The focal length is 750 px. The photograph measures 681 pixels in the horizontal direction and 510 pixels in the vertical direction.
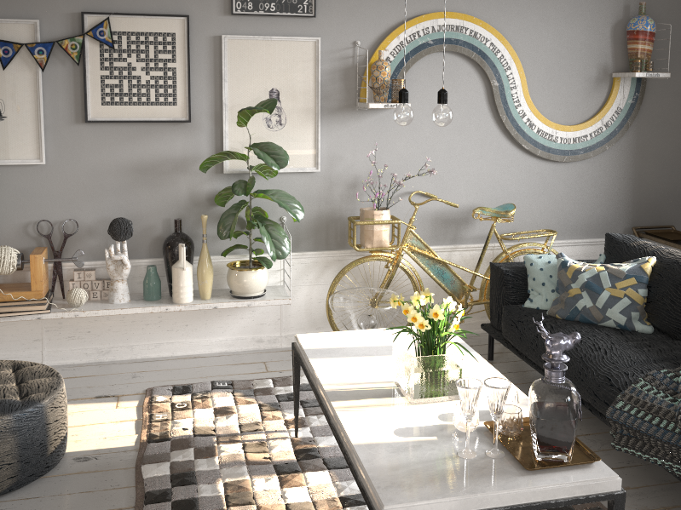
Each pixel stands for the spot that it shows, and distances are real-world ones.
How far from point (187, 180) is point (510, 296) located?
1987 mm

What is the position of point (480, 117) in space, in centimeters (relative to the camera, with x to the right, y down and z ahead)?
(89, -88, 473)

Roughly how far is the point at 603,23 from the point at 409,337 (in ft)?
9.93

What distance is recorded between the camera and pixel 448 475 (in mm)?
2213

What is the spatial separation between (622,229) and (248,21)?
2.87m

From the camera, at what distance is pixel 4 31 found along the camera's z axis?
13.1ft

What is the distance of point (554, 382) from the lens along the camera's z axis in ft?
7.39

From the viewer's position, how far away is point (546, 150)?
4841 mm

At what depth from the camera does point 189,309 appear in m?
4.28

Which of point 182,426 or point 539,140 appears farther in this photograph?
point 539,140

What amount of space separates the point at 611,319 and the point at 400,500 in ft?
6.88

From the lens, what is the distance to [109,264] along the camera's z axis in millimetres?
4237

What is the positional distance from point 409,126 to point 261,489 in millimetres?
2426

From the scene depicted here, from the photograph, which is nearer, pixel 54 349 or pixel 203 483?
pixel 203 483

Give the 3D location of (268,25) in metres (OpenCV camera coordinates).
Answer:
(-0.43, -1.34, 4.32)

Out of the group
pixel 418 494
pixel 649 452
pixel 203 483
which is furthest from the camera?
pixel 203 483

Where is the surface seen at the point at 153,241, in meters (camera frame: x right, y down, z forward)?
(-1.09, -0.08, 4.45)

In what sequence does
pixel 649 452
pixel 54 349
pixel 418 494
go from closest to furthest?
pixel 418 494 → pixel 649 452 → pixel 54 349

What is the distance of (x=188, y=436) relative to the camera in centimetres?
353

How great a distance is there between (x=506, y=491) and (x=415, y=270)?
2.55m

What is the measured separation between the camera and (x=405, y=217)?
4765 millimetres

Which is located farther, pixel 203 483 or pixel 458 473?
pixel 203 483

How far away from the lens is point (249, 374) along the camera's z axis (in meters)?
4.33
